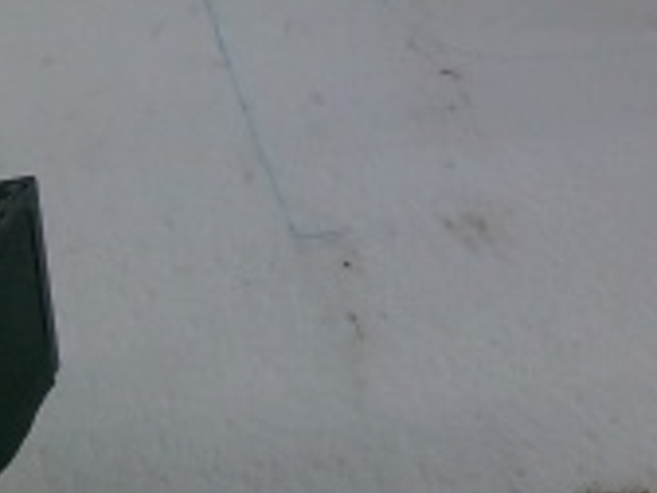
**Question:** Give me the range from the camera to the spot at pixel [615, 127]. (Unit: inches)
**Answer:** It's 9.0 in away.

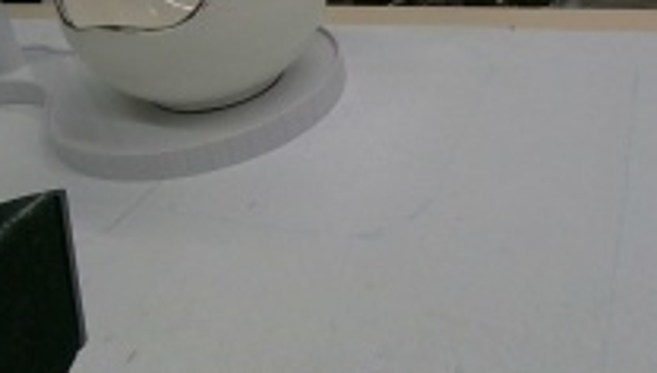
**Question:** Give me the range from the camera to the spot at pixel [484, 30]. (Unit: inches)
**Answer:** It's 16.0 in away.

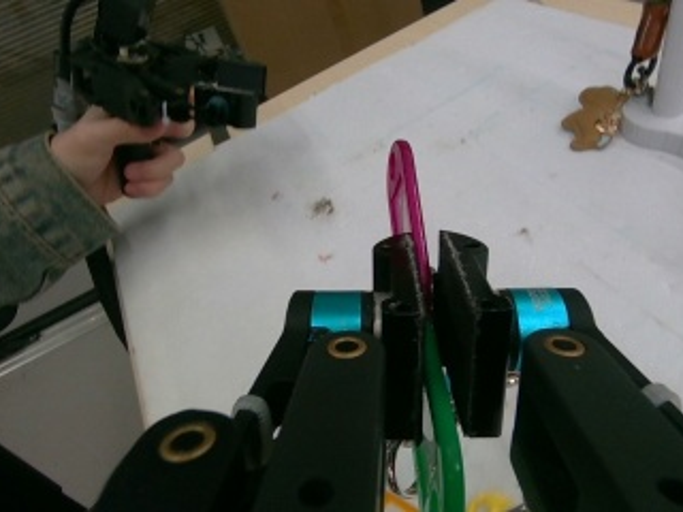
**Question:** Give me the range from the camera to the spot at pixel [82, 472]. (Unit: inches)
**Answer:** It's 40.6 in away.

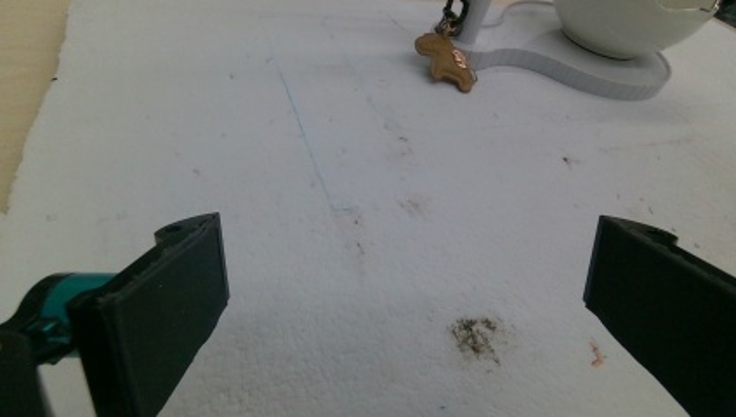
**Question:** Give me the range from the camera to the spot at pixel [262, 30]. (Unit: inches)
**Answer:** It's 11.5 in away.

